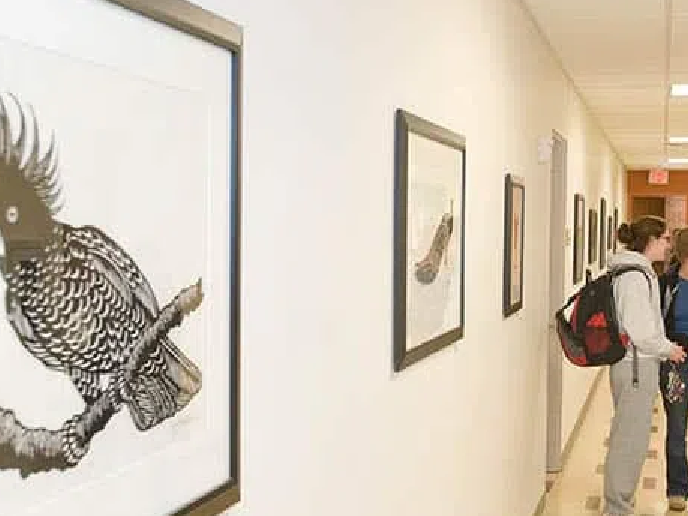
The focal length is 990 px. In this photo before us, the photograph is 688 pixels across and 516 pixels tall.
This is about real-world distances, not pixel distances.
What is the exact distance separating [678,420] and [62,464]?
16.6ft

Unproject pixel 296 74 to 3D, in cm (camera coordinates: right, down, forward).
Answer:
(-9, -35, 186)

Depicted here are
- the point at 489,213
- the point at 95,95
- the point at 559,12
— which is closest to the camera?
the point at 95,95

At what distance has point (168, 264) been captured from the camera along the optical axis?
1.36 meters

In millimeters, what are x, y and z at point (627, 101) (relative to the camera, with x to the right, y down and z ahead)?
(2396, -1325, 8275)

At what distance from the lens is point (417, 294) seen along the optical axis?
2721 mm

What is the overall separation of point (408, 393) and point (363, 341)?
1.52ft

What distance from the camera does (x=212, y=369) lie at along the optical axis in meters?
1.50

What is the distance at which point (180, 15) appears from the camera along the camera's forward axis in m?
1.37

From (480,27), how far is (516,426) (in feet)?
6.61

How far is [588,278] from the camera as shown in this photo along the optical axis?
8452 millimetres

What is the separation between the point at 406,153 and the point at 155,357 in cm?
136

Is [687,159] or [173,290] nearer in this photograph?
[173,290]

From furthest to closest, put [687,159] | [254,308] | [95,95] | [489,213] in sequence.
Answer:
[687,159], [489,213], [254,308], [95,95]

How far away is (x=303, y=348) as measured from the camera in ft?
6.33

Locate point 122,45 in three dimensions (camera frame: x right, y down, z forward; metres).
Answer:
(-0.28, -0.26, 1.24)

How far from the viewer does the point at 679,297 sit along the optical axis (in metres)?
5.74

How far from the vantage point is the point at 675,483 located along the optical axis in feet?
19.0

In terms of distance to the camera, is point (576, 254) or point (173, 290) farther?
point (576, 254)

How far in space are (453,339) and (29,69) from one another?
2.25 meters

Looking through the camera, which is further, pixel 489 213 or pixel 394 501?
pixel 489 213

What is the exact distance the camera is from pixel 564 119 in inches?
267

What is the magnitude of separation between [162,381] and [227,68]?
19.5 inches
